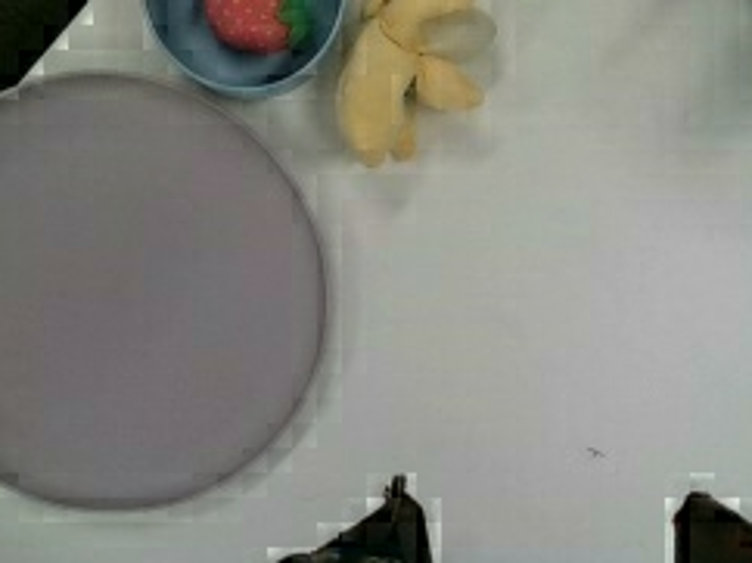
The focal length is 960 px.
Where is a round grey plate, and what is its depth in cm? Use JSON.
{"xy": [110, 287], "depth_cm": 53.3}
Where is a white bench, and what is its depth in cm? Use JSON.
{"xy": [567, 293], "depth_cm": 55.6}
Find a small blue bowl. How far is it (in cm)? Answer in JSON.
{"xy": [240, 73], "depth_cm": 52.9}
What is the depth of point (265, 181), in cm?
53.7
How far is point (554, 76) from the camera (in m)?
0.549
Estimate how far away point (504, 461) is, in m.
0.558
